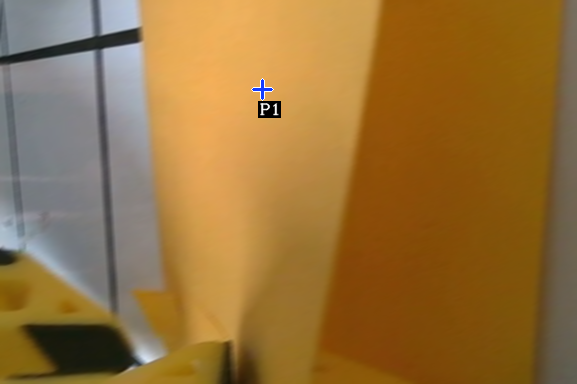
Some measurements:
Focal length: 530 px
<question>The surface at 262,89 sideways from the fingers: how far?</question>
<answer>right by 0.2 cm</answer>
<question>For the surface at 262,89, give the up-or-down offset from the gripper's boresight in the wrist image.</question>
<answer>up by 4.8 cm</answer>
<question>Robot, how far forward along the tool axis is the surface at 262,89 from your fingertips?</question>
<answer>1.0 cm</answer>
